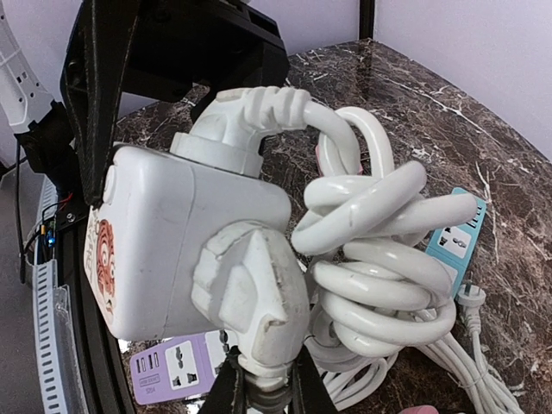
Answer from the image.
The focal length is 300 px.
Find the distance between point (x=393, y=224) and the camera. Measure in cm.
7.2 cm

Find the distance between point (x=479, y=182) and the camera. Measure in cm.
34.4 cm

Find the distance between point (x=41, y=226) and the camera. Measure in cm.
36.1 cm

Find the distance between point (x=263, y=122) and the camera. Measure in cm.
8.7 cm

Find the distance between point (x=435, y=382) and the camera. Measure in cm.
21.2 cm

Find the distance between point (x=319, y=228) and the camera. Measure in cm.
7.7 cm

